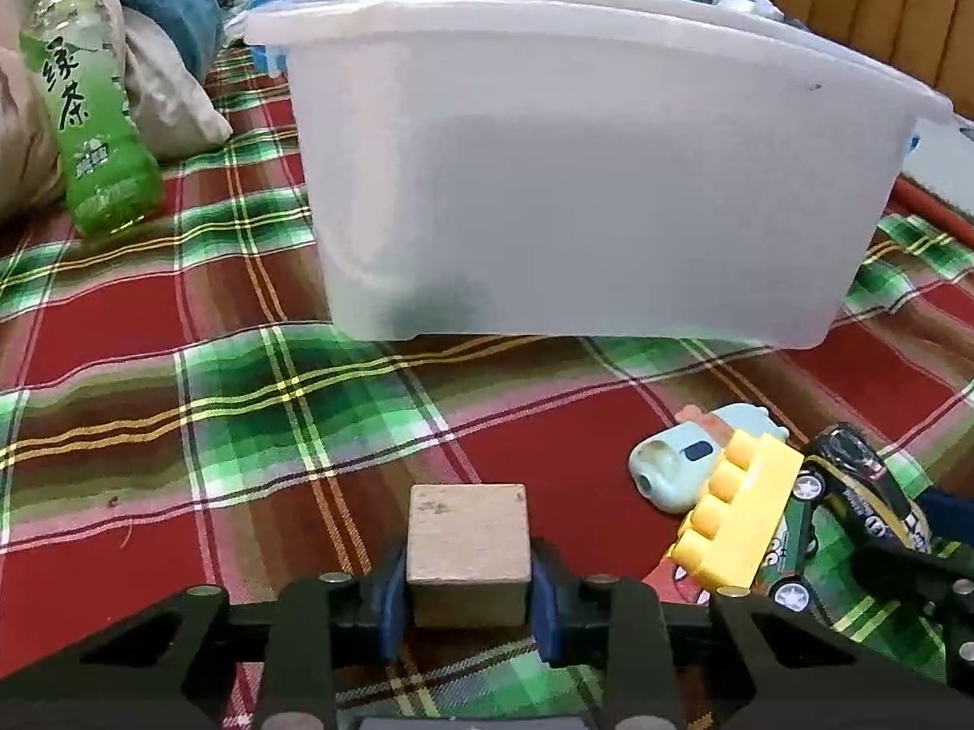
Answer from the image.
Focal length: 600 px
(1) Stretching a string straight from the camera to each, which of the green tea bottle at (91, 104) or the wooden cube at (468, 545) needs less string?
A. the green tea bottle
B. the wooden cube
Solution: B. the wooden cube
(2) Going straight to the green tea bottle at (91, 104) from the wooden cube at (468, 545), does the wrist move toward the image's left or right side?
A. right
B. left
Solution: B. left
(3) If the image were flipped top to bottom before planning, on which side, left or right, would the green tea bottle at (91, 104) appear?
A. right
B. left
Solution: B. left
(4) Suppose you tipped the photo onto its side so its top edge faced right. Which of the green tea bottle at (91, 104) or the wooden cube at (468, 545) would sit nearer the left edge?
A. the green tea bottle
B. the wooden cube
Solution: B. the wooden cube
